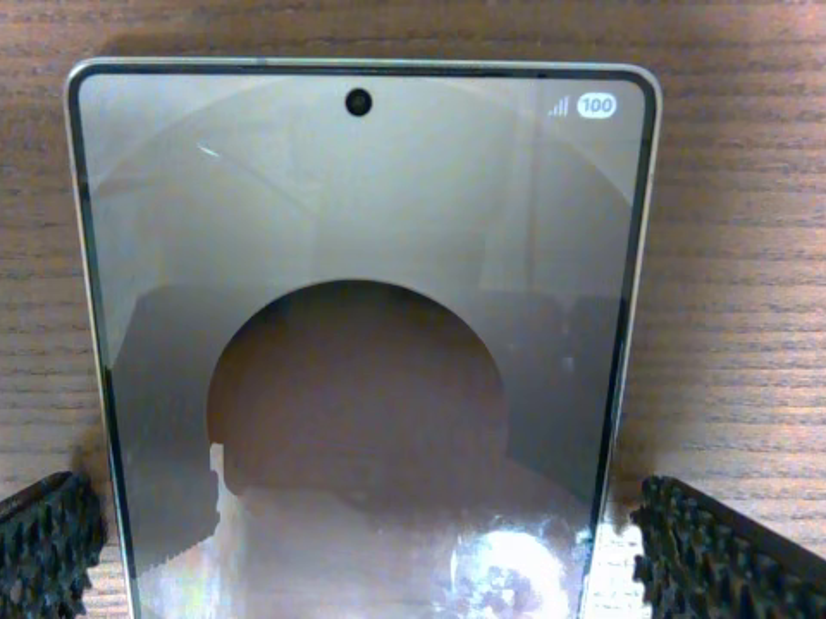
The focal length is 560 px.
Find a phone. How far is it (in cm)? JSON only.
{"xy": [365, 217], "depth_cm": 8.0}
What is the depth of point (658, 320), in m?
0.090
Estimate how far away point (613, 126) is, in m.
0.078
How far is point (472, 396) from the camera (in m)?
0.089
